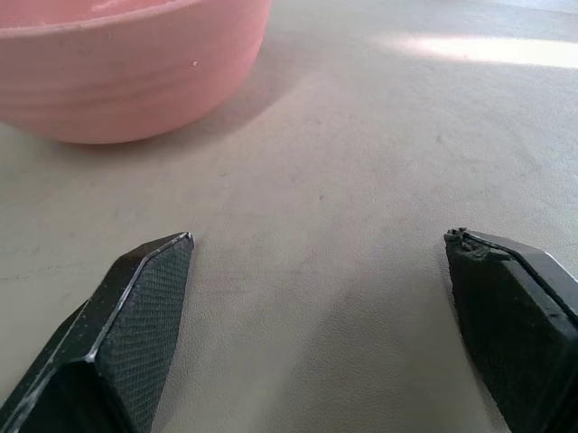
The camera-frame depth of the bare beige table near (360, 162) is 13.0 centimetres.
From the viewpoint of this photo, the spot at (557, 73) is 16.7 centimetres away.
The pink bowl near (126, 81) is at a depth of 10.3 centimetres.
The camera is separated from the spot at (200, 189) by 12.4 centimetres.
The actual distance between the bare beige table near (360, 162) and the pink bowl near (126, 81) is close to 8.1 centimetres.
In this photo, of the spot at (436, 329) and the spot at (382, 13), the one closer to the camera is the spot at (436, 329).
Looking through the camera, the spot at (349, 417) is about 7.8 centimetres away.
